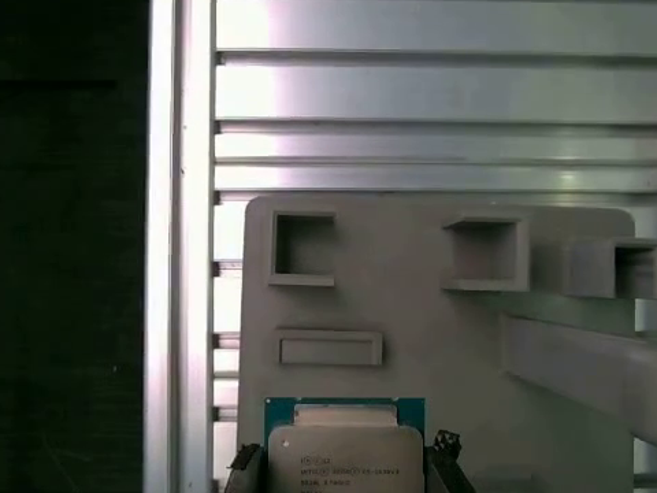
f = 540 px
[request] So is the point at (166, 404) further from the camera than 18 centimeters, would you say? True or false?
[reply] True.
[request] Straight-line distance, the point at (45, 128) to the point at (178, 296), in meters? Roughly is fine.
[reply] 1.00 meters.
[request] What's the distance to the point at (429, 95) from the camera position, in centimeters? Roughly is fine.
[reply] 31 centimeters.
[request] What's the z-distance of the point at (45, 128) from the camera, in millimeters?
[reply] 1112 millimeters.
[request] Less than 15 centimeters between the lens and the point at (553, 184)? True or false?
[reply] False.
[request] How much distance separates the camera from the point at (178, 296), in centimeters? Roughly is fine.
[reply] 30 centimeters.
